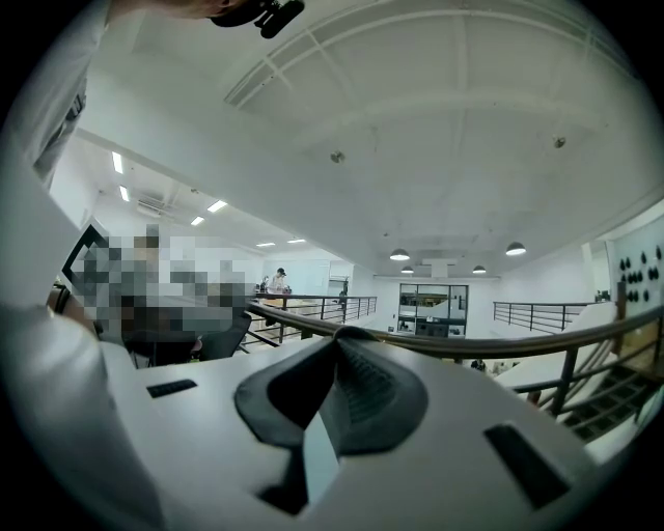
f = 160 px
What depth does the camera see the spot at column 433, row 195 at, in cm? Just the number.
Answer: 312.0
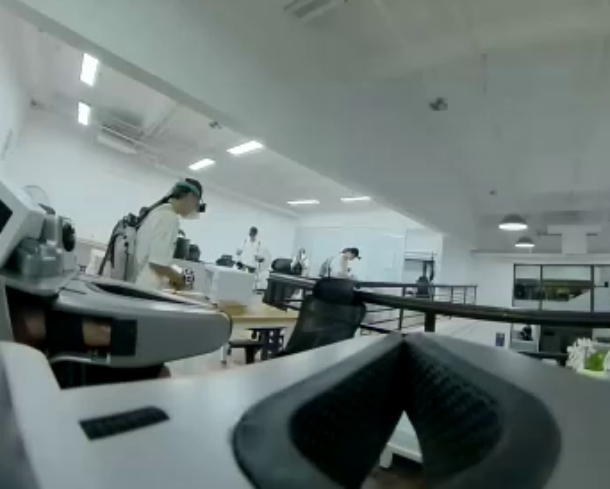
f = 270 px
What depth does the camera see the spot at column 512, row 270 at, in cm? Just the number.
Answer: 608.5
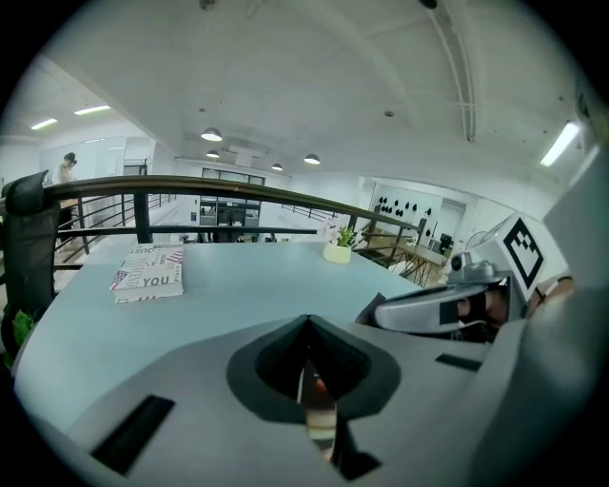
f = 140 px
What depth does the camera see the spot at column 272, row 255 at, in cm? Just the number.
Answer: 56.3
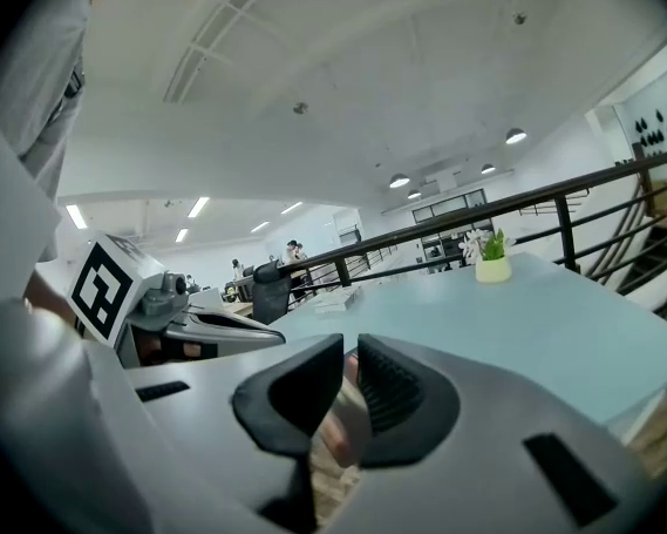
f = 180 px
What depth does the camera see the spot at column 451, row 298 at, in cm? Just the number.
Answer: 49.0
